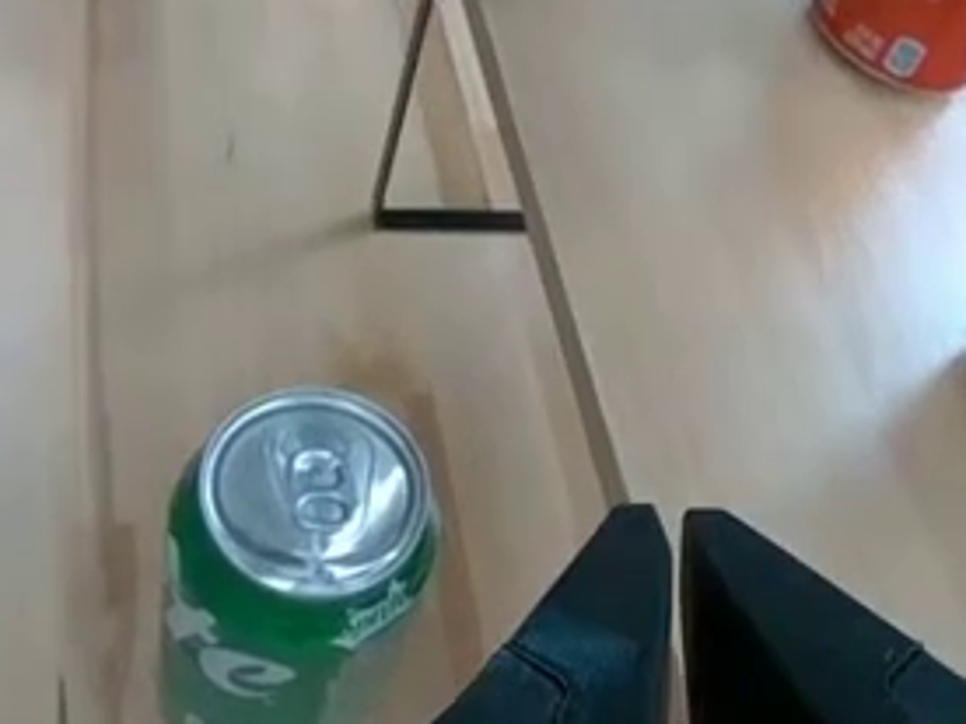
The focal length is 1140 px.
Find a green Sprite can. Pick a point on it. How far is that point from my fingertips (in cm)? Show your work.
Where the fingertips would meet: at (696, 563), depth: about 10.9 cm
Green Sprite can: at (302, 515), depth: about 25.6 cm
Ahead = object depth - fingertip depth = 25.6 - 10.9 = 14.7 cm
Right of the fingertips: about -7.4 cm
Down from the fingertips: about 1.4 cm
Straight-line distance = sqrt(ahead^2 + right^2 + down^2) = sqrt(14.7^2 + (-7.4)^2 + 1.4^2) = 16.5 cm
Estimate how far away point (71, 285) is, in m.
0.416
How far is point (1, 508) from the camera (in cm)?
36.0
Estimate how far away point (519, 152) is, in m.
0.319
